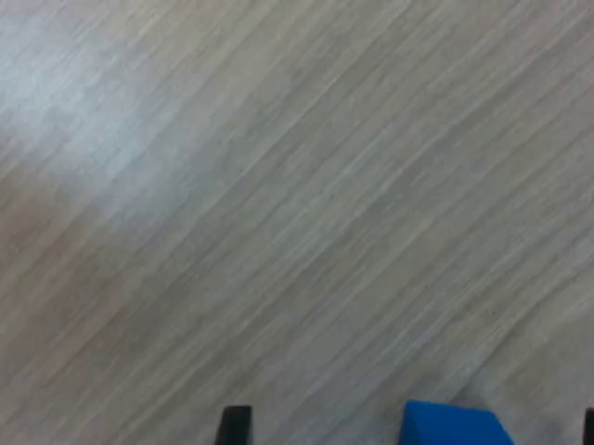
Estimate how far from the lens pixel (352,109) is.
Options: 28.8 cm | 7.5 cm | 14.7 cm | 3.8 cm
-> 14.7 cm
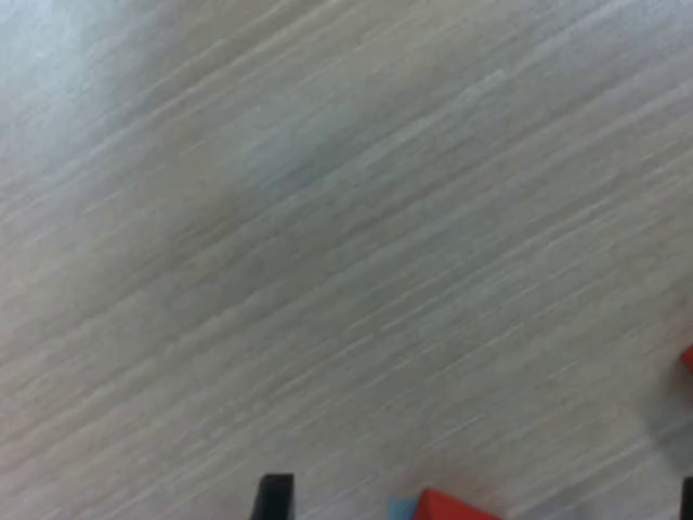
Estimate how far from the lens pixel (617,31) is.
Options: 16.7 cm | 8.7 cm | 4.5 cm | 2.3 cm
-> 16.7 cm
